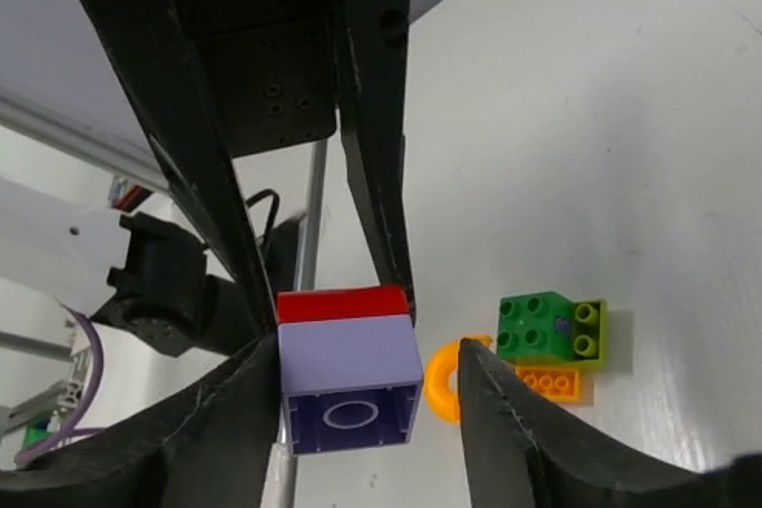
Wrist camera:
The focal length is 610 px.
If this shot were displayed unmirrored, unlike a selfie preview, is the green-lime brick at column 549, row 329 on the left or right of the purple lego at column 346, row 369?
right
Pushing the green-lime brick at column 549, row 329 rightward: does that bring it nearer the image centre?
no
Suppose we store range-from-camera for the green-lime brick at column 549, row 329 and the purple lego at column 346, row 369. Which gets the maximum of the two ranges, the purple lego at column 346, row 369 or the green-lime brick at column 549, row 329?
the green-lime brick
Would it be a mistake to say the purple lego at column 346, row 369 is farther from the camera than the green-lime brick at column 549, row 329?
yes
